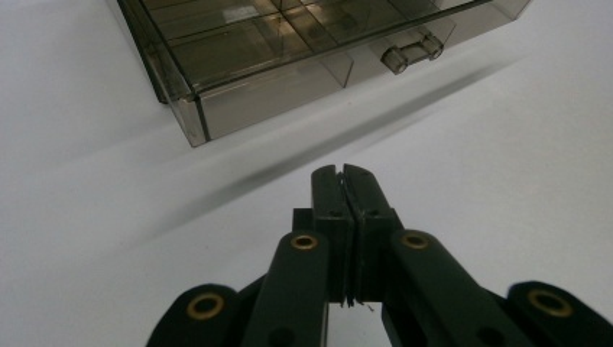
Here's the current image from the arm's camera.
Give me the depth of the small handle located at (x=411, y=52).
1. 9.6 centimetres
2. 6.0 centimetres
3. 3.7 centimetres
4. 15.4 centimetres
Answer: 4
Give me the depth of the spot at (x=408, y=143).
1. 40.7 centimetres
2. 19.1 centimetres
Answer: 2
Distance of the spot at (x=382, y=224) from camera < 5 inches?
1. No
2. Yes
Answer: 2
